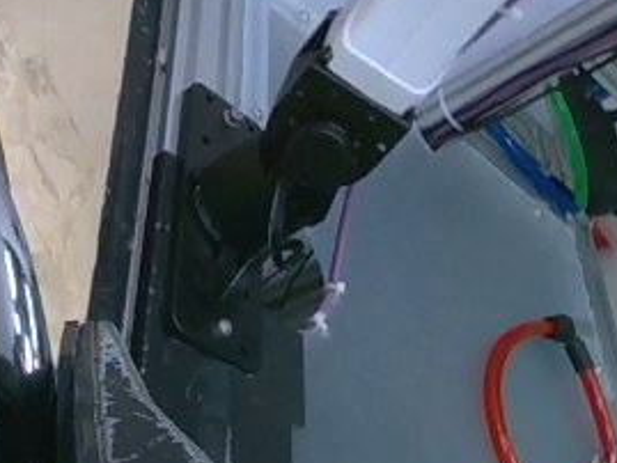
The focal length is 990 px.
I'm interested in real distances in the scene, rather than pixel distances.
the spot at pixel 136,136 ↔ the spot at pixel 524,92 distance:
16.8in
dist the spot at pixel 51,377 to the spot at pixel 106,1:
22.7in
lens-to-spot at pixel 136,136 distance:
24.1in
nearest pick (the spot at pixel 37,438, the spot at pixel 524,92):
The spot at pixel 37,438
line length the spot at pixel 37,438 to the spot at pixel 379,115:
17.6in
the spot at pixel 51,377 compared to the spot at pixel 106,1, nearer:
The spot at pixel 51,377
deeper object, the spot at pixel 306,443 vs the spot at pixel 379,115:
The spot at pixel 306,443
